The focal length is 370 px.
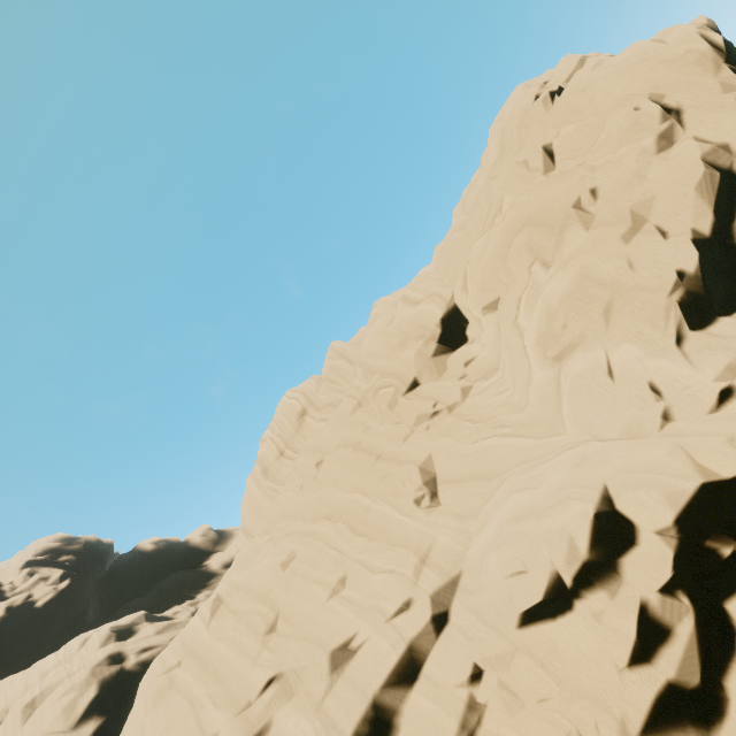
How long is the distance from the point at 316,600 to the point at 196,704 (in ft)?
14.0

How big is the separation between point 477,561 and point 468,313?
11.1m

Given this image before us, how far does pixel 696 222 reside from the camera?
10.0 meters

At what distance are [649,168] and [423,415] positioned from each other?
11.6 meters

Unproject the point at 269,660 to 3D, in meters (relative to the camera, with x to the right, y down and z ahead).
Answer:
(-2.92, 8.70, 10.94)

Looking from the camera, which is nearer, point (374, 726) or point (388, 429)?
point (374, 726)

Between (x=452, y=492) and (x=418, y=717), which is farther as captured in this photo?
(x=452, y=492)

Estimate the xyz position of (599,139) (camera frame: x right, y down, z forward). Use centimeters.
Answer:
(798, -786, 1267)

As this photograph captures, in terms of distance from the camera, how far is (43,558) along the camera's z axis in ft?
215

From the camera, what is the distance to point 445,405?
1645cm

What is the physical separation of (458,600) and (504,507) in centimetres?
294

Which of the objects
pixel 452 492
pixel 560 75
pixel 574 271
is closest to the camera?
pixel 574 271

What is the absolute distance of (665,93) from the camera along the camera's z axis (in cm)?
1191

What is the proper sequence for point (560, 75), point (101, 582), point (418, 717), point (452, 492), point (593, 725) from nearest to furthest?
point (593, 725)
point (418, 717)
point (452, 492)
point (560, 75)
point (101, 582)

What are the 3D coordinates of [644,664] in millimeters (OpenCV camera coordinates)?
(5769, 6177, 7676)

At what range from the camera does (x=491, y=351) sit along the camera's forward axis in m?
16.5

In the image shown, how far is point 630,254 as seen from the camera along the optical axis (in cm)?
1033

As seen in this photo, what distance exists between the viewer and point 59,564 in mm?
66125

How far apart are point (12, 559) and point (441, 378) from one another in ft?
310

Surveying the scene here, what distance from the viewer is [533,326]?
1244 cm

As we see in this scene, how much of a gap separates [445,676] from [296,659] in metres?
4.25

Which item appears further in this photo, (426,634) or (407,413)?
(407,413)

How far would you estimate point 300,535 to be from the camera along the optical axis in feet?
52.2
